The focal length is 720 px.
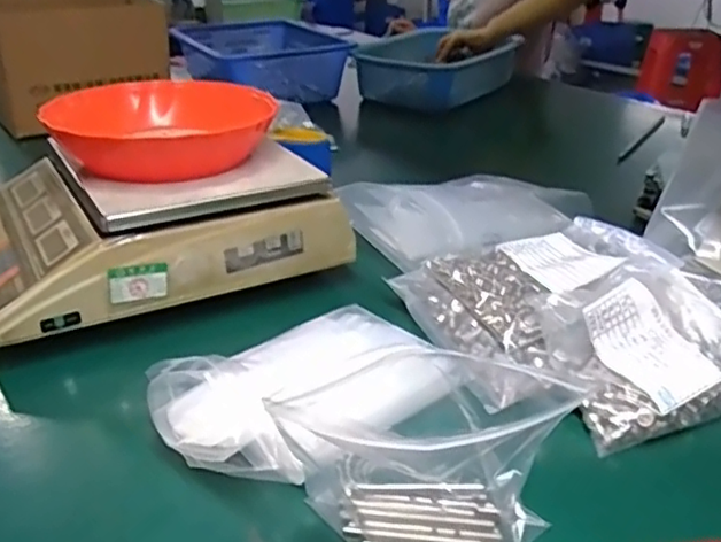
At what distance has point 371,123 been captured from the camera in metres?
1.365

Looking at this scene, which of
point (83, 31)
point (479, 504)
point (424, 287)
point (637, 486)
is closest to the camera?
point (479, 504)

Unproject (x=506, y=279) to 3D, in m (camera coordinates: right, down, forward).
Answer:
(0.122, 0.007, 0.596)

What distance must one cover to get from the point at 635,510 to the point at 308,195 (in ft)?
1.194

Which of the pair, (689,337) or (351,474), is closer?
(351,474)

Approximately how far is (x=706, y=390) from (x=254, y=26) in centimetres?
117.5

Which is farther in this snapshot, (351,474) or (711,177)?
(711,177)

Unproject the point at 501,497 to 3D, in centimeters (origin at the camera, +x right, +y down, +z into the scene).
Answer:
(8.1, 13.0, 41.3)

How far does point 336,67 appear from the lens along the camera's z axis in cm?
132.6

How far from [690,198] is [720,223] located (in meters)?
0.048

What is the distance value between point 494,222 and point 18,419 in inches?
18.90

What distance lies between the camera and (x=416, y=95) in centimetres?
126.6

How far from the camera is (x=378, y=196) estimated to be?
0.791 m

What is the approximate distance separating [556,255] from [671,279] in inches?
3.67

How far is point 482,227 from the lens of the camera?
2.442 feet

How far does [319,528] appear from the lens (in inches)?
17.90

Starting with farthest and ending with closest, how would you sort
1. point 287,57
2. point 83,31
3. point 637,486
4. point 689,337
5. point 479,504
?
point 287,57
point 83,31
point 689,337
point 637,486
point 479,504

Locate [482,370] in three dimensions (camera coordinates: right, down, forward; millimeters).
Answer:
(93, 76, 547)

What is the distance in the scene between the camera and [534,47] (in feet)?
5.279

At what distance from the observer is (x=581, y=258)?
607mm

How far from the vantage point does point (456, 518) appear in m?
0.412

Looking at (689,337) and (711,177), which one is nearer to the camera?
(689,337)

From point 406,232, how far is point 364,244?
2.52 inches
